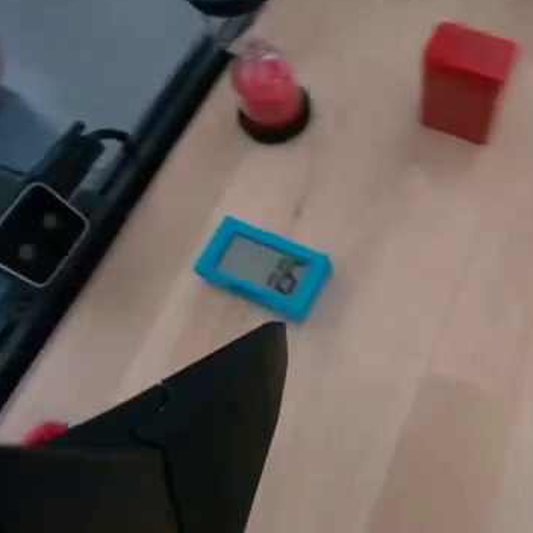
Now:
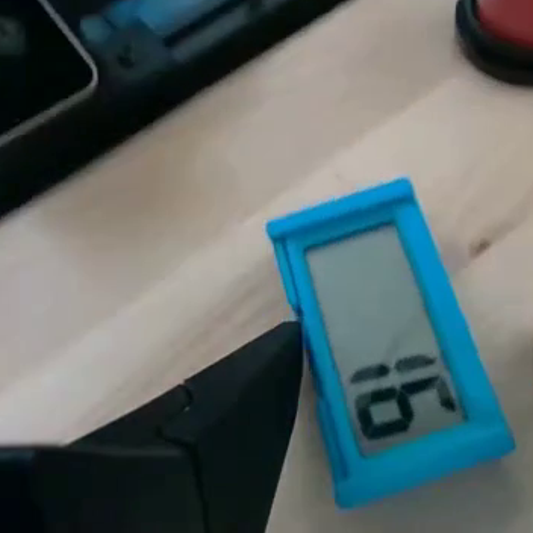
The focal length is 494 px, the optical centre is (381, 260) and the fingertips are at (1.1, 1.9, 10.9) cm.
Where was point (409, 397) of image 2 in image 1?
[290, 274]
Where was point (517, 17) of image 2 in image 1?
[266, 116]
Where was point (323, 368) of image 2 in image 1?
[252, 288]
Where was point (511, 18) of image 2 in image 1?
[264, 118]
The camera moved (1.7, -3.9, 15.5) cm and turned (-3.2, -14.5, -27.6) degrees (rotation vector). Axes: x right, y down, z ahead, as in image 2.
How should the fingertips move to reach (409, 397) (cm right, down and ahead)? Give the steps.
Same point in image 1: (290, 274)
Lens distortion: small
Corrected for the turn = (290, 274) rotated by (3.2, 14.5, 27.6) degrees = (422, 234)
Disparity in y = 234 − 397 = -163 px
Pixels from centre = 234 − 260 = -26 px
Depth = (focal length × move down − pixels from centre × move ahead) ÷ disparity = (494 × (-3.9) − (-26) × 15.5) ÷ (-163) = (-1926.6 − (-403)) ÷ (-163) = -1523.6 ÷ (-163) = 9.3 cm
Right of the camera = (x − centre x) × depth ÷ focal length = (409 − 381) × 9.3 ÷ 494 = 0.5 cm
Down from the camera = (y − centre y) × depth ÷ focal length = (397 − 260) × 9.3 ÷ 494 = 2.6 cm
Offset = (right, down, depth) − fingertips = (0.5, 2.6, 9.3) − (1.1, 1.9, 10.9) = (-0.6, 0.7, -1.6) cm
Would the fingertips close on that exact spot? yes
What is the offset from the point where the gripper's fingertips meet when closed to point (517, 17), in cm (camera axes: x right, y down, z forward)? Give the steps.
Same point in image 1: (266, 116)
Lens distortion: small
Corrected for the turn = (266, 116) rotated by (3.2, 14.5, 27.6) degrees = (474, 80)
Disparity in y = 80 − 17 = 63 px
Pixels from centre = 80 − 260 = -180 px
Depth = (focal length × move down − pixels from centre × move ahead) ÷ disparity = (494 × (-3.9) − (-180) × 15.5) ÷ 63 = (-1926.6 − (-2790)) ÷ 63 = 863.4 ÷ 63 = 13.7 cm
Right of the camera = (x − centre x) × depth ÷ focal length = (517 − 381) × 13.7 ÷ 494 = 3.8 cm
Down from the camera = (y − centre y) × depth ÷ focal length = (17 − 260) × 13.7 ÷ 494 = -6.7 cm
Offset = (right, down, depth) − fingertips = (3.8, -6.7, 13.7) − (1.1, 1.9, 10.9) = (2.7, -8.6, 2.8) cm
Would the fingertips close on that exact spot? no
